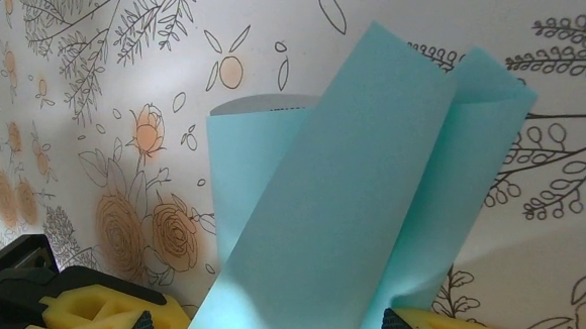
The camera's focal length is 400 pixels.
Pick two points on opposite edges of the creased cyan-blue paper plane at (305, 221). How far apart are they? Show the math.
Physical span ≈ 3.1 cm
Edges: (261, 197), (384, 265)
Apparent span = √((384 - 261)² + (265 - 197)²) = 141 px
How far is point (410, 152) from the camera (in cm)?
7.6
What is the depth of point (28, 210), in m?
0.24
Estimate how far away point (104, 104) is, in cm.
16.1
